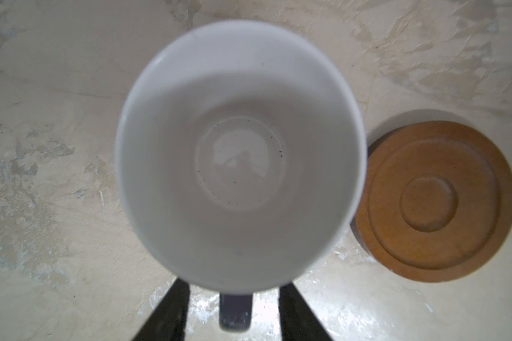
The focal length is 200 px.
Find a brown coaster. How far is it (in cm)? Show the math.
Position in the image: (435, 212)
Edges: (419, 280), (456, 123)
Apparent span = √((456 - 419)² + (280 - 123)²) = 161 px
Real span ≈ 10.8 cm
Distance from the camera = focal length × real span / apparent span = 200 × 10.8 / 161 = 13.4 cm
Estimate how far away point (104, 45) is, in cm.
16.4
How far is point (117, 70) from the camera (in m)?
0.164
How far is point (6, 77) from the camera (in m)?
0.171
